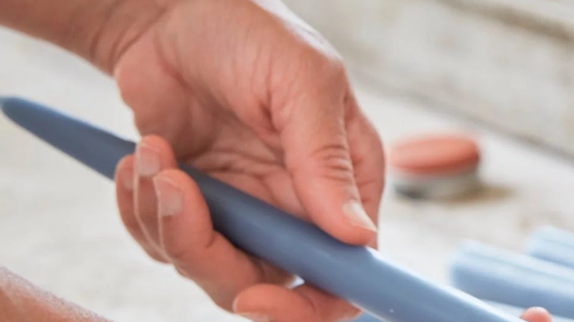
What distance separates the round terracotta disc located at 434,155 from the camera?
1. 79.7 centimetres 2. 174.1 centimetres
1.
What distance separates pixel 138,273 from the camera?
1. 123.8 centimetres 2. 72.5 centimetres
2.
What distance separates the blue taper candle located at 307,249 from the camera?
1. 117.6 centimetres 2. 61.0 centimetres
2.
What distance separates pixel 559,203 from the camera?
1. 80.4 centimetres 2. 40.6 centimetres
1.
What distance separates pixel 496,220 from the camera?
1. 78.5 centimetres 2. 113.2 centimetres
1.
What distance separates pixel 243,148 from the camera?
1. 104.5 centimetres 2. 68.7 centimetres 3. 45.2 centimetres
2.
